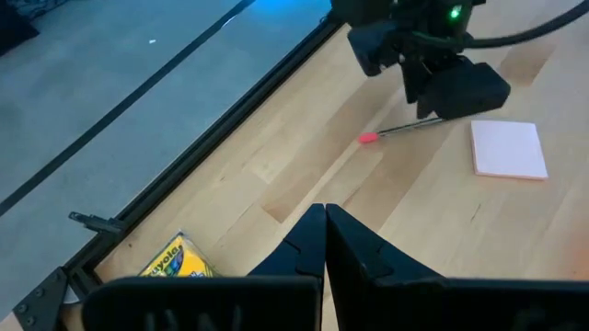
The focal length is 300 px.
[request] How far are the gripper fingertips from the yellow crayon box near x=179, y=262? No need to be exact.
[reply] I estimate 27 cm.
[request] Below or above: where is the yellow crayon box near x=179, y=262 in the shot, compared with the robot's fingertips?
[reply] In the shot, the yellow crayon box near x=179, y=262 is below the robot's fingertips.
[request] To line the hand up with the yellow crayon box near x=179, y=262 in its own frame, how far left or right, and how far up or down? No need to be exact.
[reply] Go 14 cm to the left and 15 cm down.
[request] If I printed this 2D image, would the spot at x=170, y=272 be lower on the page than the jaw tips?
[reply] Yes.
